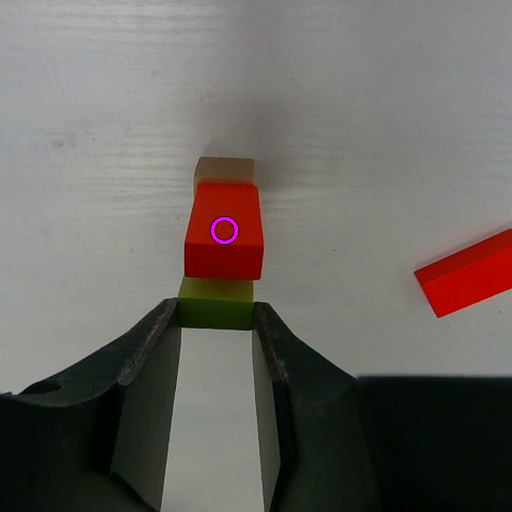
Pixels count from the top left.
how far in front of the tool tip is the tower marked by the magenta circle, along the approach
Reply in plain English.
Moving straight along its axis, the tool tip reaches the level of the tower marked by the magenta circle after 0.9 cm.
